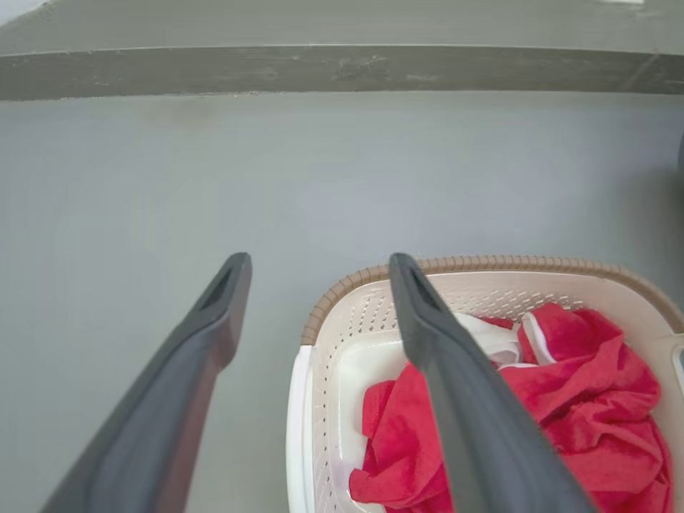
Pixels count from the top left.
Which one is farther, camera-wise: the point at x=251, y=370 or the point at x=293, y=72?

The point at x=293, y=72.

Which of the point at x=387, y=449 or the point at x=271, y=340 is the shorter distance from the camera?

The point at x=387, y=449.

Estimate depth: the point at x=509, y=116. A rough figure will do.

Approximately 0.51 metres.

